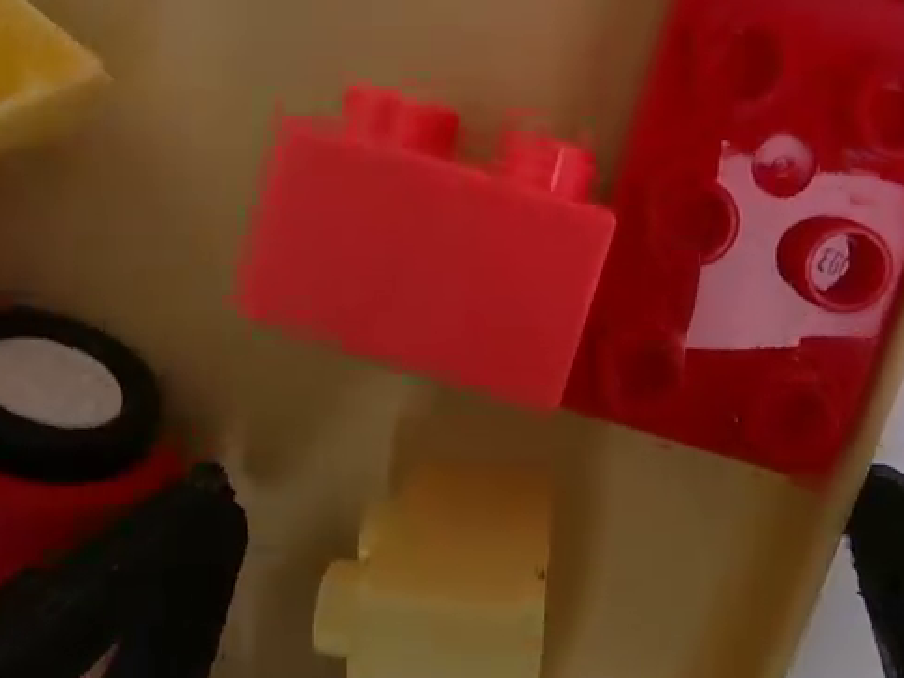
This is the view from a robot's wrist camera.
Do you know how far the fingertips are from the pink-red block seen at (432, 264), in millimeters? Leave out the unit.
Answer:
45
